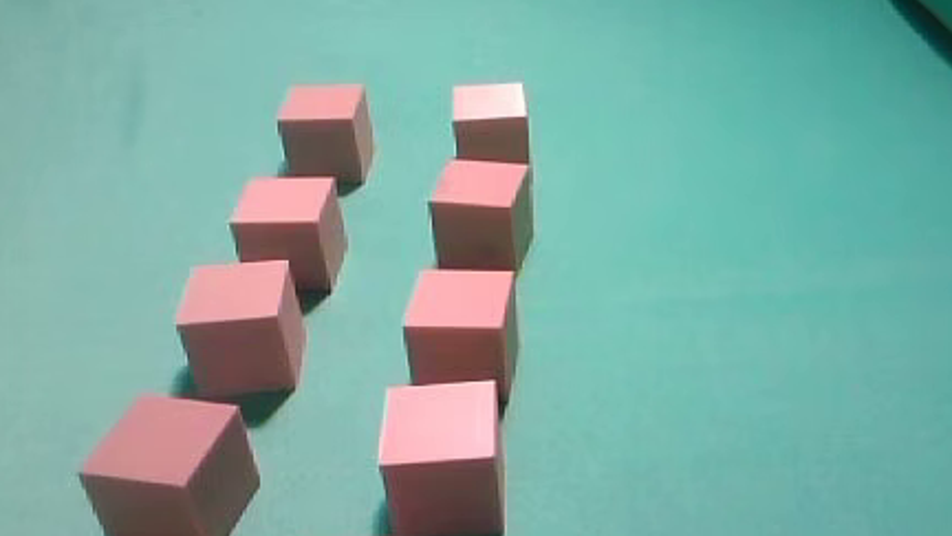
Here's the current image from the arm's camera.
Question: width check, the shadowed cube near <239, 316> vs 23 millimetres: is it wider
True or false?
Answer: true

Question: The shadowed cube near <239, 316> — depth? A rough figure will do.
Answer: 32 centimetres

